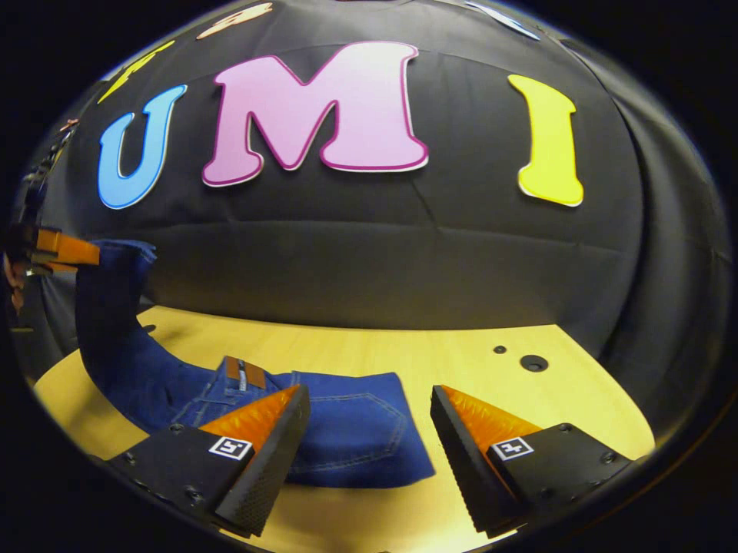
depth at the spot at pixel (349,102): 27.8 cm
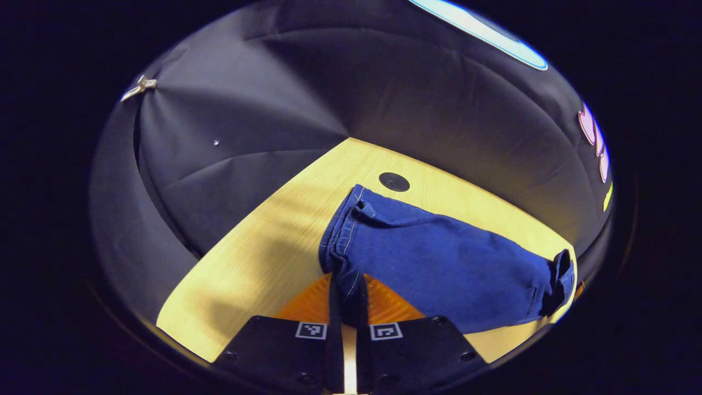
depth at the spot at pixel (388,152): 36.7 cm
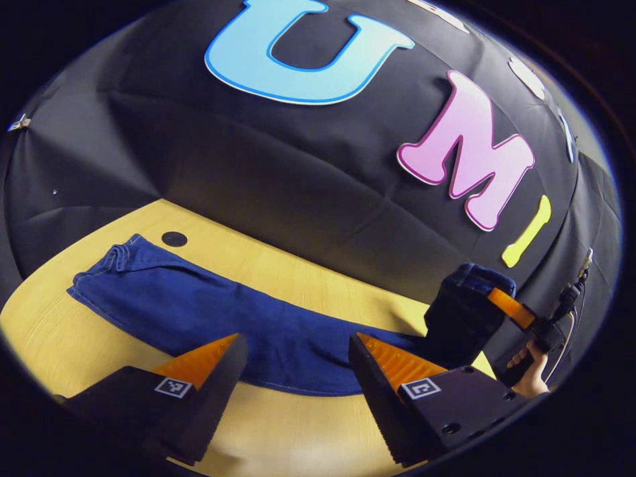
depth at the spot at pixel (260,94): 25.8 cm
